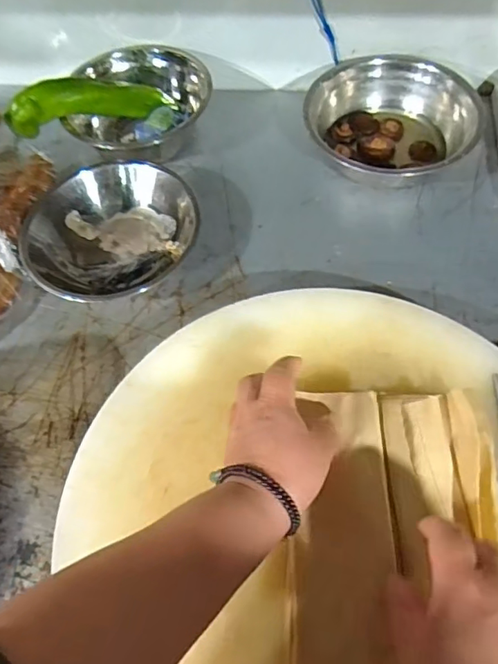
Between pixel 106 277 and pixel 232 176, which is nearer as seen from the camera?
pixel 106 277

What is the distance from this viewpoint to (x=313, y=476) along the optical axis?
35.0 centimetres

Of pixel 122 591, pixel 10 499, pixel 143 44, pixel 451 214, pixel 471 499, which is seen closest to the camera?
pixel 122 591

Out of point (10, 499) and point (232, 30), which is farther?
point (232, 30)

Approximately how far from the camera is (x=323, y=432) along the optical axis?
15.09 inches

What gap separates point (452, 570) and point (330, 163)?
488 mm

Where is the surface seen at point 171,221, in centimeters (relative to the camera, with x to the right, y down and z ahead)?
(-9.0, -12.9, 61.7)

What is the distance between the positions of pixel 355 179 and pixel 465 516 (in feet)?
1.330

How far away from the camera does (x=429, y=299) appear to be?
1.801 feet

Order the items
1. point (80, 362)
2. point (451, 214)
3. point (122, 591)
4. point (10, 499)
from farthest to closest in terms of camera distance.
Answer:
point (451, 214)
point (80, 362)
point (10, 499)
point (122, 591)

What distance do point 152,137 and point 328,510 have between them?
1.560 ft

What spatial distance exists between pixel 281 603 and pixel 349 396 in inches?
6.30

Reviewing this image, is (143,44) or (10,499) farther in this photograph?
(143,44)

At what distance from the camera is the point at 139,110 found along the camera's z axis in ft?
2.202

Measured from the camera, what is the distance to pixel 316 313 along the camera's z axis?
489 mm

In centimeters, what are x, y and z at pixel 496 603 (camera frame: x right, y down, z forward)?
(13.0, 14.2, 27.6)

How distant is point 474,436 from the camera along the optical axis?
39.7 centimetres

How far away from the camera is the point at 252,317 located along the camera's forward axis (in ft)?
1.632

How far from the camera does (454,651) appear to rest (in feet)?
0.861

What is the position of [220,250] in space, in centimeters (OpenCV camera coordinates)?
(-3.2, -9.3, 59.6)

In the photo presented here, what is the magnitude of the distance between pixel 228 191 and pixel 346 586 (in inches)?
17.83

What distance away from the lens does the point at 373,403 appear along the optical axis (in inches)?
16.38

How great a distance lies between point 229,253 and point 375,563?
355mm
